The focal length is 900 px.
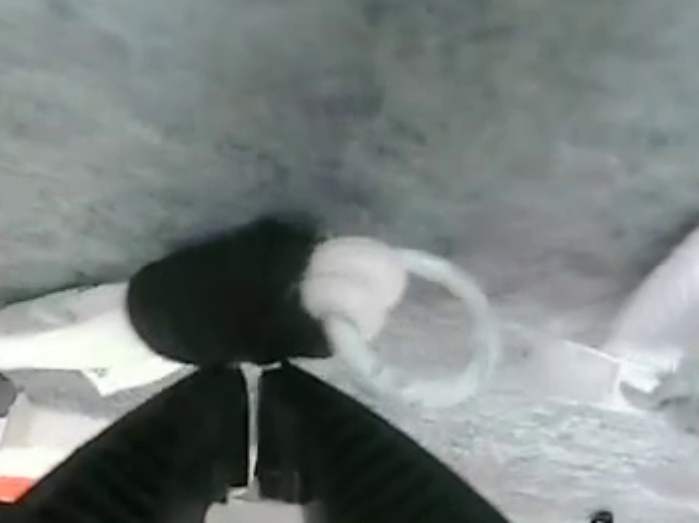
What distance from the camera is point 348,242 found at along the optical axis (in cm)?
12.0

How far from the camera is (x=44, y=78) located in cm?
10.5

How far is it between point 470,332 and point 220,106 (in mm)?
60

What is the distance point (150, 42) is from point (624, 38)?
1.88 inches

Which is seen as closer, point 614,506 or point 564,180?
point 564,180

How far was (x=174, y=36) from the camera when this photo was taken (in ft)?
0.31

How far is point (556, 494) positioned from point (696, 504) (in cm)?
3.0

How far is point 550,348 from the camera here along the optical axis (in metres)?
0.15

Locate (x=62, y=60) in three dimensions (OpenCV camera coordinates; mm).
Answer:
(-32, -23, 101)

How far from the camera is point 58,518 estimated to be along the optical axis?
0.321ft

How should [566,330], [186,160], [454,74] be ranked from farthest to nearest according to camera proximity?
[566,330], [186,160], [454,74]

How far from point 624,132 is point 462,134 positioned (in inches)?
0.67

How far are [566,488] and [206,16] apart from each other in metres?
0.16

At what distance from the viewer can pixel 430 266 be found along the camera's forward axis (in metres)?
0.13

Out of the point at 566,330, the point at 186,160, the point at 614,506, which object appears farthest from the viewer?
the point at 614,506

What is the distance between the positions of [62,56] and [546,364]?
92 mm

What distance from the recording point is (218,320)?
0.12m

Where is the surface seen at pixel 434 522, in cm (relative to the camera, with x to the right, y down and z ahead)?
(0.9, 2.9, 10.2)

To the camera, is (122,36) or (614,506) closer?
(122,36)

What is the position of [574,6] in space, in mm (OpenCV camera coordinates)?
(20, -23, 83)

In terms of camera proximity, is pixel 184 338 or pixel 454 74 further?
pixel 184 338

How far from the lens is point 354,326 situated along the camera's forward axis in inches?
4.79

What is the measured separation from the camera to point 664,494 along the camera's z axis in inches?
8.08
